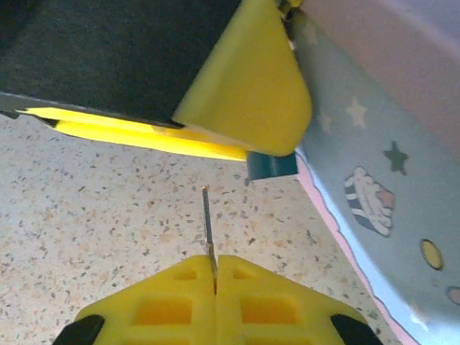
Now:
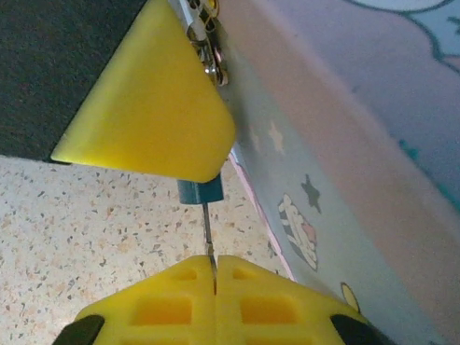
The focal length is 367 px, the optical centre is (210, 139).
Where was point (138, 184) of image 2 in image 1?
[178, 178]
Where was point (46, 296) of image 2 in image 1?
[90, 285]
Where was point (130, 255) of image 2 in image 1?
[172, 244]
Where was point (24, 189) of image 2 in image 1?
[65, 185]
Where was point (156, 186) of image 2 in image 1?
[195, 180]
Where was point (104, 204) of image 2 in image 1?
[145, 198]
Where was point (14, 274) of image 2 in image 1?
[58, 264]
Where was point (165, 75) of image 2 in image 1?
[261, 57]
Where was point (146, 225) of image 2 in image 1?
[188, 216]
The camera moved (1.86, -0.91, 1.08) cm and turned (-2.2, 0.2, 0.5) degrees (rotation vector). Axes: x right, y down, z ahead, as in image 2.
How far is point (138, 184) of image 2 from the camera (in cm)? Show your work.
Same point in image 1: (178, 178)
Lens distortion: small
With the camera's turn undone = (178, 178) rotated by (2.2, -0.2, -0.5) degrees = (177, 164)
Parallax in x = 177 − 138 = 39 px
Pixels from centre = 177 − 210 = -33 px
Depth = (focal length × move right − pixels from centre × move ahead) ÷ parallax = (367 × 1.86 − (-33) × 1.08) ÷ 39 = (682.62 − (-35.64)) ÷ 39 = 718.26 ÷ 39 = 18.4 cm
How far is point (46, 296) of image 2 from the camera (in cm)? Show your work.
Same point in image 1: (90, 285)
Lens distortion: small
With the camera's turn undone = (90, 285) rotated by (2.2, -0.2, -0.5) degrees = (92, 270)
Parallax in x = 92 − 46 = 46 px
Pixels from centre = 92 − 210 = -118 px
Depth = (focal length × move right − pixels from centre × move ahead) ÷ parallax = (367 × 1.86 − (-118) × 1.08) ÷ 46 = (682.62 − (-127.44)) ÷ 46 = 810.06 ÷ 46 = 17.6 cm
